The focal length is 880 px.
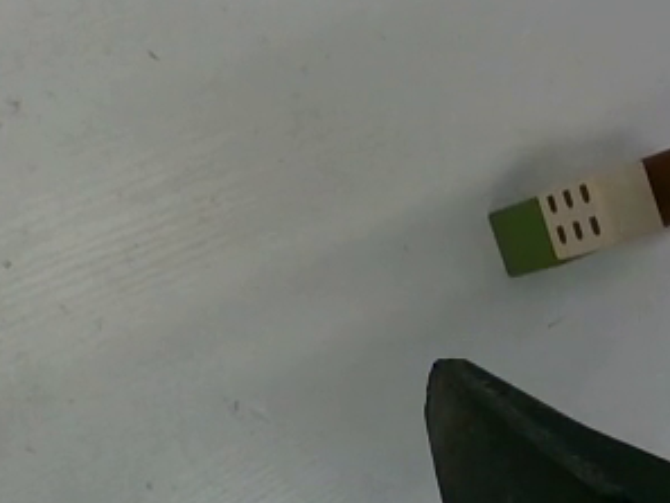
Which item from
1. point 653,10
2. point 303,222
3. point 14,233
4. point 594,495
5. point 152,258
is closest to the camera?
point 594,495

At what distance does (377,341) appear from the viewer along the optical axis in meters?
0.365

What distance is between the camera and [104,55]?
330 millimetres

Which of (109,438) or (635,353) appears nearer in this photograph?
(109,438)

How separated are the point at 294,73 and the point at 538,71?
133 mm

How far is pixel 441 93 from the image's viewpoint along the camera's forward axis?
0.408 metres

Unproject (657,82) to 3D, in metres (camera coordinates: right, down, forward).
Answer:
(0.163, -0.086, 0.479)

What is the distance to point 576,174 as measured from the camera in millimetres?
438

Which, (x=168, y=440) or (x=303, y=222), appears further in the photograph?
(x=303, y=222)

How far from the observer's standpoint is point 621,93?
0.464m

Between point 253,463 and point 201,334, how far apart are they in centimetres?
5.2

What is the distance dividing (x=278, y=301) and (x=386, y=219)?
64mm

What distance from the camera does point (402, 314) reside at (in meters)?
0.374

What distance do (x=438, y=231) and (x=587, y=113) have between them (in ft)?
0.370

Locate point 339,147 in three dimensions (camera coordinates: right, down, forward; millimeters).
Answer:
(1, -43, 374)

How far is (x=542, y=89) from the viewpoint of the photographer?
43.9 centimetres

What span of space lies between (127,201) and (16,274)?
5.0 centimetres

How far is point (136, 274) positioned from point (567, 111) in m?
0.234

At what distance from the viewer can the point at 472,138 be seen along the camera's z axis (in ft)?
1.348

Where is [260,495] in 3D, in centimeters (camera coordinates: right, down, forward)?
(-2.8, 9.1, 32.6)

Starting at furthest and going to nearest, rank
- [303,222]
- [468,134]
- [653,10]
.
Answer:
1. [653,10]
2. [468,134]
3. [303,222]

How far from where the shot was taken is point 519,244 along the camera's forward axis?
0.393 metres

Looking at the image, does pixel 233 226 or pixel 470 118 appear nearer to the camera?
pixel 233 226
